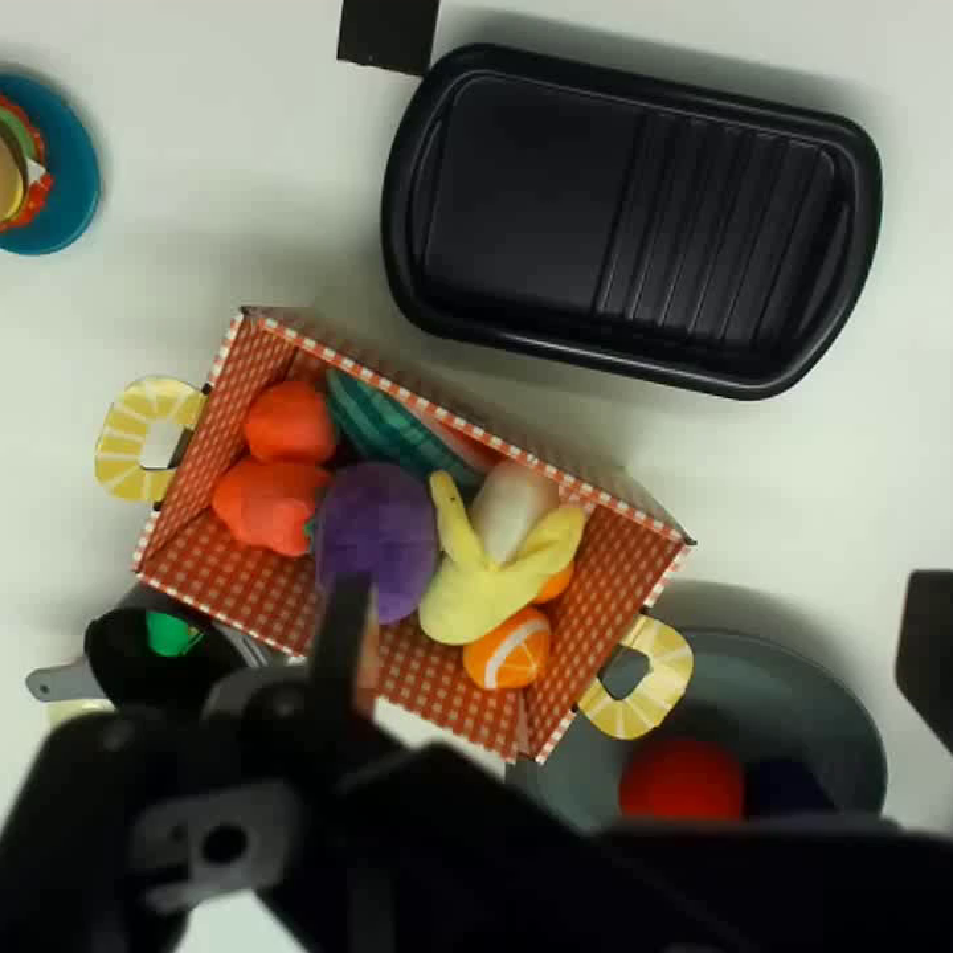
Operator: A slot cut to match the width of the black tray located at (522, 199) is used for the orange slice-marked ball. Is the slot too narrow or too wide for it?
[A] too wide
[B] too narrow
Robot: [A] too wide
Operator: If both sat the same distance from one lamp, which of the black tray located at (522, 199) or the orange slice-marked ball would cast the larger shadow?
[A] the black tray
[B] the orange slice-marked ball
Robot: [A] the black tray
